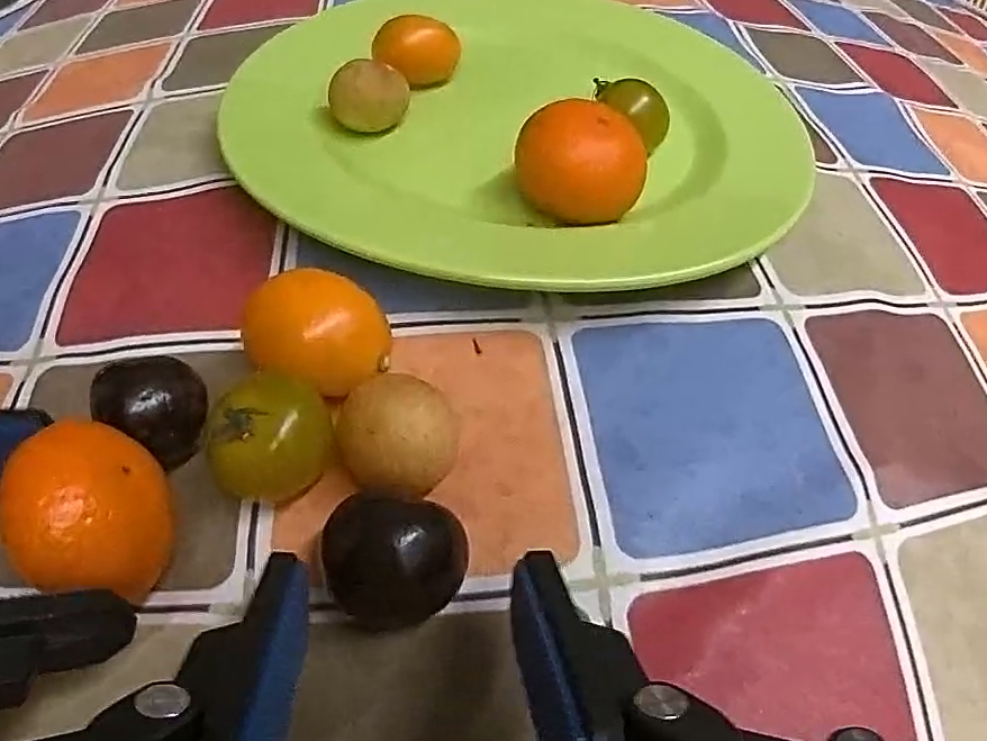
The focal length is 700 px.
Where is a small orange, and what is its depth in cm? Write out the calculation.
Location: (318, 330)
Edges: (247, 301), (388, 360)
Apparent size = √((388 - 247)² + (360 - 301)²) = 153 px
Real size ≈ 3.7 cm
Depth = focal length × real size / apparent size = 700 × 3.7 / 153 = 16.9 cm
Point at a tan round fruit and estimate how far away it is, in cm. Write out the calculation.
Location: (397, 433)
Edges: (334, 429), (459, 440)
Apparent size = √((459 - 334)² + (440 - 429)²) = 125 px
Real size ≈ 2.7 cm
Depth = focal length × real size / apparent size = 700 × 2.7 / 125 = 15.1 cm
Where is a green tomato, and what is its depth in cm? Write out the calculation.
Location: (271, 436)
Edges: (261, 501), (279, 372)
Apparent size = √((279 - 261)² + (501 - 372)²) = 130 px
Real size ≈ 2.8 cm
Depth = focal length × real size / apparent size = 700 × 2.8 / 130 = 15.1 cm
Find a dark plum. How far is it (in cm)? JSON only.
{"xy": [395, 560], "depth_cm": 12.6}
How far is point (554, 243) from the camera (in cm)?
18.5
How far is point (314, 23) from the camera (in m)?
0.279
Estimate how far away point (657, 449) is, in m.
0.162
